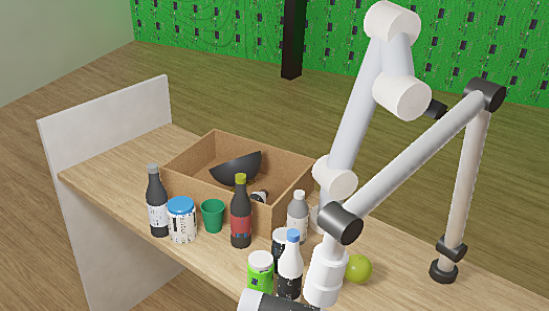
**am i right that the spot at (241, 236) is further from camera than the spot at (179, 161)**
no

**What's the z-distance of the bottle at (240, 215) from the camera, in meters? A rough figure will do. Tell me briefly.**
1.3 m.

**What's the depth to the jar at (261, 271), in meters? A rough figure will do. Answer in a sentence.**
It's 1.1 m away.

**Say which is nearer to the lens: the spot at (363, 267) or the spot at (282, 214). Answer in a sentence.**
Pretty sure it's the spot at (363, 267).

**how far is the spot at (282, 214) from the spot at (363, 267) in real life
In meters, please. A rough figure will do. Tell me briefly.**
Around 0.3 m, point to point.

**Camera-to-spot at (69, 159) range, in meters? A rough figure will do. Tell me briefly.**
Estimated at 1.7 m.

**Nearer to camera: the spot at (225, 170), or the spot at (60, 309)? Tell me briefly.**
Should be the spot at (225, 170).

